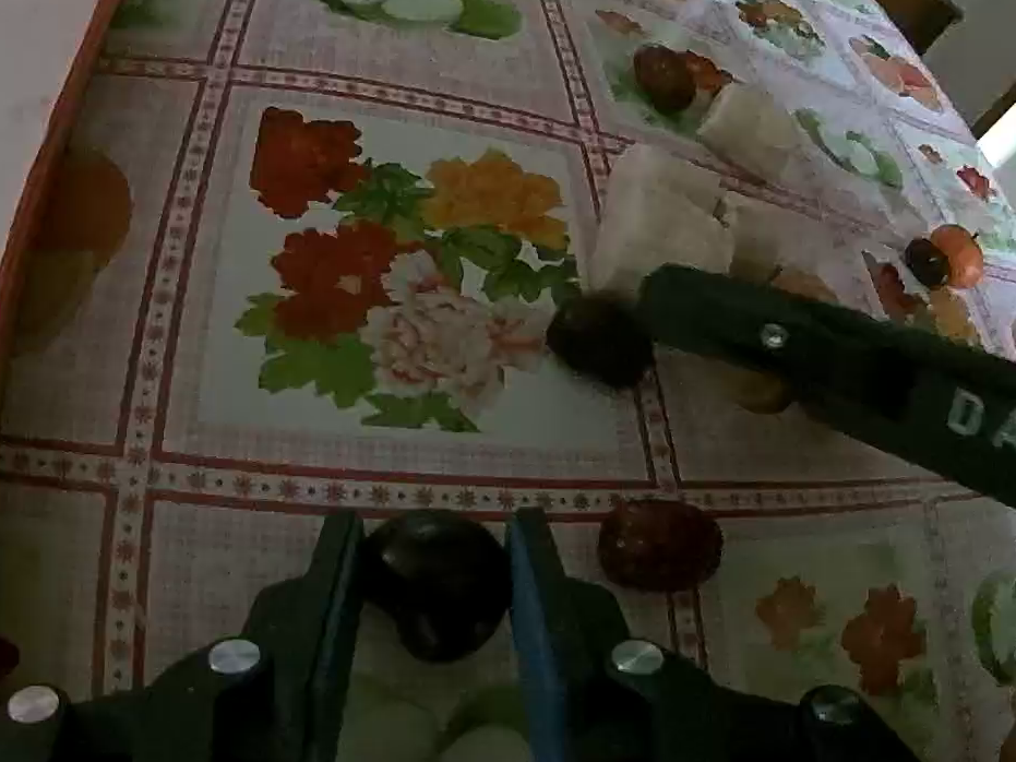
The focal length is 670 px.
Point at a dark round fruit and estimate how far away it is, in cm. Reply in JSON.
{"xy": [432, 566], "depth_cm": 10.7}
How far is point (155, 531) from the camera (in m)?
0.116
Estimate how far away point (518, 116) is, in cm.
20.6
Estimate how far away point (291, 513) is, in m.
0.126
